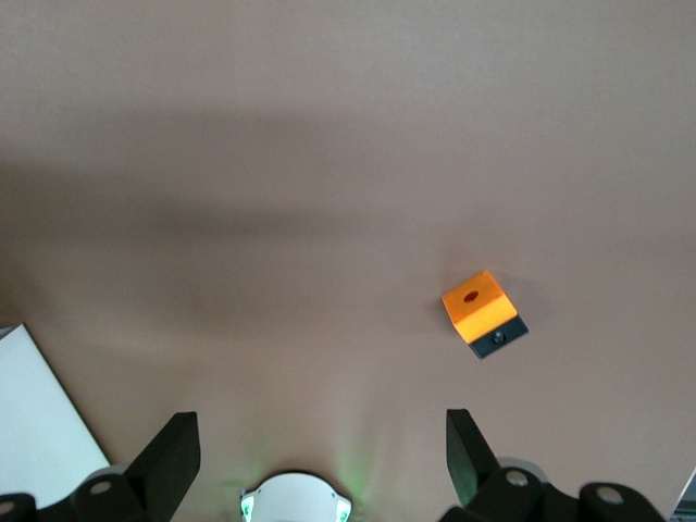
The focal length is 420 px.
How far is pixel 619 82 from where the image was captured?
1.546ft

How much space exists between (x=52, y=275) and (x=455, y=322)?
0.531 m

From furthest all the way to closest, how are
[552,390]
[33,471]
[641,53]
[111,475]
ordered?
[552,390] → [33,471] → [641,53] → [111,475]

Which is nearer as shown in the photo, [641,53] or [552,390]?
[641,53]

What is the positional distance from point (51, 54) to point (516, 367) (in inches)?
27.94

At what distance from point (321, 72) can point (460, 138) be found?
177 millimetres

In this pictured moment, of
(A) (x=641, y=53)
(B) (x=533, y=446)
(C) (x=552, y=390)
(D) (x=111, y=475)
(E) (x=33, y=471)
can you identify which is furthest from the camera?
(B) (x=533, y=446)

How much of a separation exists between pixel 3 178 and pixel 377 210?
457 millimetres

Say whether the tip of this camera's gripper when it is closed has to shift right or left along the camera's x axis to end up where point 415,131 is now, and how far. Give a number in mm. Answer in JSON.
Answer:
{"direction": "right", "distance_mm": 87}

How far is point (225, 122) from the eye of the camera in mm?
485

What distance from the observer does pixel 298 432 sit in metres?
0.673

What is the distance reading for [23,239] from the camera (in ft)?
1.762

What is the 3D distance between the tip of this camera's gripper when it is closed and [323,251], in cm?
39.4

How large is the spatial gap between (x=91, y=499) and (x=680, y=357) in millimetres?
765

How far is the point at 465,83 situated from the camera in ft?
1.545

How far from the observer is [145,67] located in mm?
461

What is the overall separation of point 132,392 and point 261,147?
1.404 feet

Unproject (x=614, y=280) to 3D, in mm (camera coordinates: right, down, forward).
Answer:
(361, 24, 570)

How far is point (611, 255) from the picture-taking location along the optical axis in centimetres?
55.5

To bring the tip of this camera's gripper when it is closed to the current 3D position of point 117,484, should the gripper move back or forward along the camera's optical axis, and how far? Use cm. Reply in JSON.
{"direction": "back", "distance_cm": 6.0}

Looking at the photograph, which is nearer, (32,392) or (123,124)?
(123,124)

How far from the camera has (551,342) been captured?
1.999ft

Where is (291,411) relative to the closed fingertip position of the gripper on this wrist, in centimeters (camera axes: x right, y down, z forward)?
(-8.1, 17.3, 49.2)

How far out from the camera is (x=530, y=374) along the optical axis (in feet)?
2.074

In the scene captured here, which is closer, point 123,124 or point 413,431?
point 123,124

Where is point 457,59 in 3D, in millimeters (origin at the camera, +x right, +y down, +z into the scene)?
(118, -224, 461)

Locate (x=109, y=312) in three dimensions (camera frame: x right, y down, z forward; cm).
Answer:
(-33.5, 6.9, 58.1)
